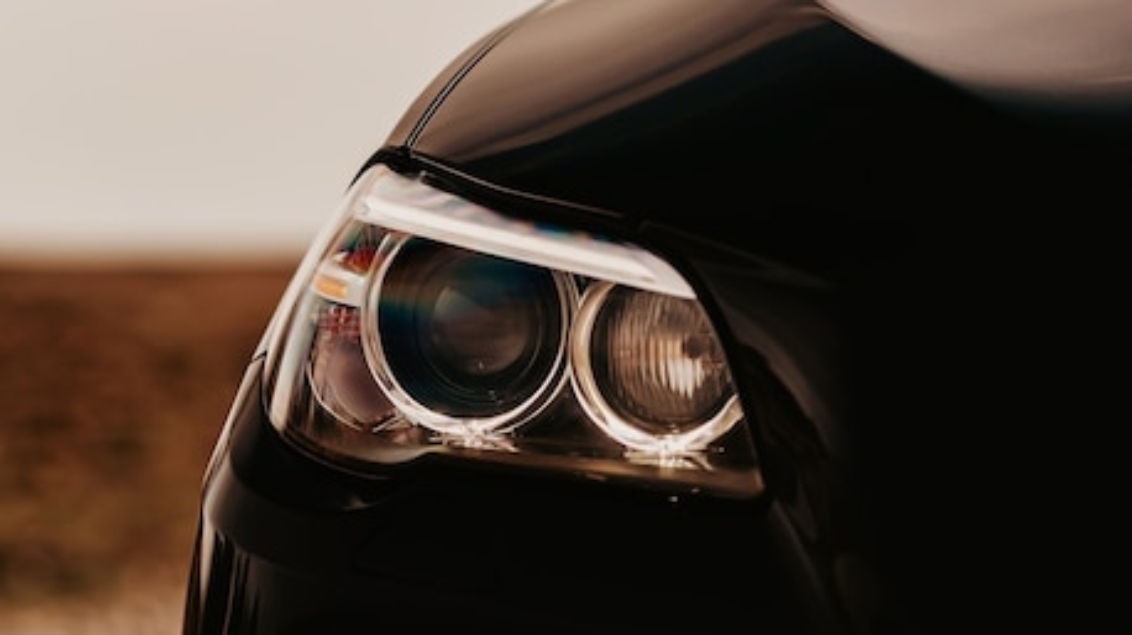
Q: what depth is the led halo ring @ (x=527, y=359) at
[1] 435 cm
[2] 1443 cm
[3] 239 cm
[4] 792 cm
A: 3
Q: the camera and the headlight housing more than 400 cm apart?
[1] Yes
[2] No
A: 2
Q: Can you measure the led halo ring @ (x=527, y=359) to the headlight housing @ (x=500, y=349)?
[1] 2 cm
[2] 1 cm
A: 1
Q: depth from camera for the spot at pixel (x=1073, y=312)
[1] 24 cm
[2] 50 cm
[3] 219 cm
[4] 105 cm
A: 3
